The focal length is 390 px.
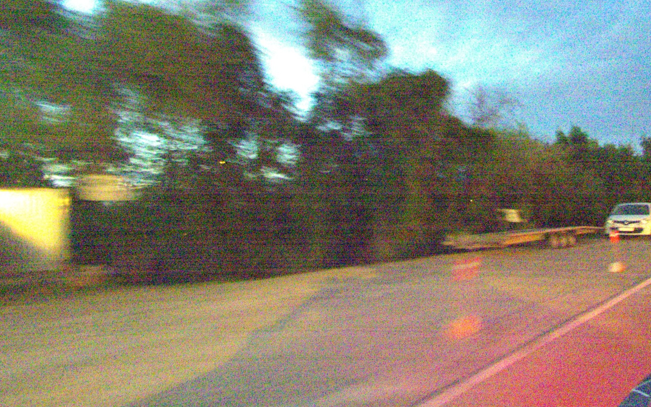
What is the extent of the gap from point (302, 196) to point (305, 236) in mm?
2187

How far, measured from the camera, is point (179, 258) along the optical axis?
10881mm

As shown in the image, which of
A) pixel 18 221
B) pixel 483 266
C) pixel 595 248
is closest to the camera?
pixel 483 266

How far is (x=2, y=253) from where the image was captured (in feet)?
33.1

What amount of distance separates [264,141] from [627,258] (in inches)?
404

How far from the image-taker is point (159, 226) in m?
13.7

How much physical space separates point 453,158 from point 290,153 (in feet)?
18.4

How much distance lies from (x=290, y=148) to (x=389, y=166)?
11.1 ft

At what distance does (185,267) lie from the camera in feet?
35.7

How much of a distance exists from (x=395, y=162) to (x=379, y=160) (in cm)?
65

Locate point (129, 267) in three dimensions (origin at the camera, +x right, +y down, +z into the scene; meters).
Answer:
(-5.36, 1.69, 10.90)

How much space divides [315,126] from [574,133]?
70.0 ft

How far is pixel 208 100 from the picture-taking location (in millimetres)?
8056

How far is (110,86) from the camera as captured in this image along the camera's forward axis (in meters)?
7.03

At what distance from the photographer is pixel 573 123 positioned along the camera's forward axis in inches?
986

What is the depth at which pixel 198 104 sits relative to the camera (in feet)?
24.9

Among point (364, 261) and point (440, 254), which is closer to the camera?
point (440, 254)

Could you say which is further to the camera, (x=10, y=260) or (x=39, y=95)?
(x=10, y=260)

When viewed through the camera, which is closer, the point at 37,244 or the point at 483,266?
the point at 483,266

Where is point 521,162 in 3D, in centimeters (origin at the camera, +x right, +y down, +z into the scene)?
(734, -146, 1472)

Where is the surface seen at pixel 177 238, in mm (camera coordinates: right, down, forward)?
(-5314, 1228, 14302)

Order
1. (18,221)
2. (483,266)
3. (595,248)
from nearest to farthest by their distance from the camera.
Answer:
1. (483,266)
2. (18,221)
3. (595,248)

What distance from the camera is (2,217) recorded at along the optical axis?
33.1ft
